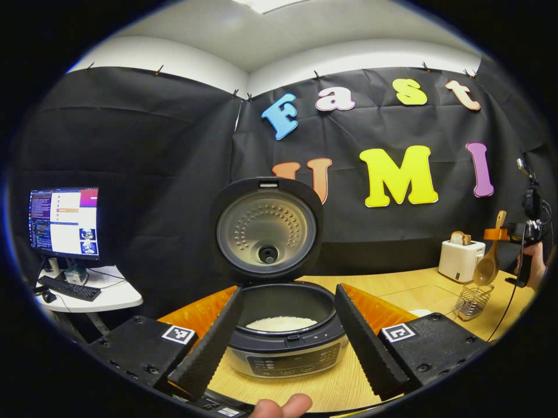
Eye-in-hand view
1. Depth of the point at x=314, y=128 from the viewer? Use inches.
33.4 inches
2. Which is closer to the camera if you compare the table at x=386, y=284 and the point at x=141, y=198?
the table at x=386, y=284
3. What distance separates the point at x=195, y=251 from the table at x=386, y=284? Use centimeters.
91.2 centimeters
